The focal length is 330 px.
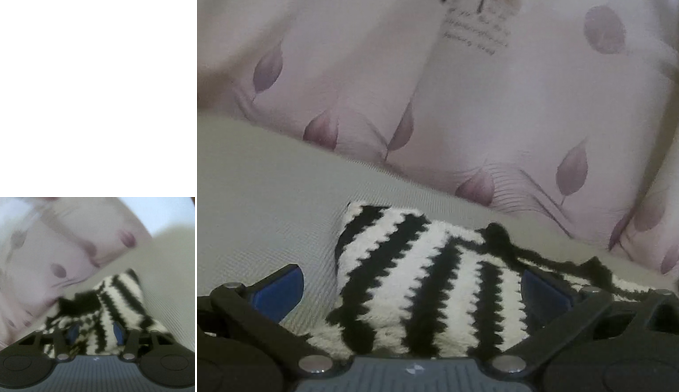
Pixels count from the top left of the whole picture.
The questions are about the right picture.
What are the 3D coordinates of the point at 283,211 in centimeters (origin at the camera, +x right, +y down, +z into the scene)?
(-14.7, 1.5, 29.5)

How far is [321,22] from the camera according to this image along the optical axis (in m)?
0.443

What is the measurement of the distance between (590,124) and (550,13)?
18.1cm

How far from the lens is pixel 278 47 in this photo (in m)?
0.459

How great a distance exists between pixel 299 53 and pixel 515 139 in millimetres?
365

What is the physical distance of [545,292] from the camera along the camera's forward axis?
0.119 meters

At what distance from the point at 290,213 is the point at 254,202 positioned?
3.9cm

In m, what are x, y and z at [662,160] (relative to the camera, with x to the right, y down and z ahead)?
(0.385, -0.057, 0.470)

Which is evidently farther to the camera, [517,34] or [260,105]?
[260,105]

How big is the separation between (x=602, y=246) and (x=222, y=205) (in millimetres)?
579

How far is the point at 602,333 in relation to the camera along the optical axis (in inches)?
3.25

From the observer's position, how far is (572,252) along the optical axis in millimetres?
476

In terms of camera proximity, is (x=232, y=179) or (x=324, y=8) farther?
(x=324, y=8)

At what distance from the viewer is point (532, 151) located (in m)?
0.492

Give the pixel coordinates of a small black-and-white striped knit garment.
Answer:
(417,279)

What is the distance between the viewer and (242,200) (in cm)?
28.3

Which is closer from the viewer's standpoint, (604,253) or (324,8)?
(324,8)

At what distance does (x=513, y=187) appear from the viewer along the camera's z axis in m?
0.513
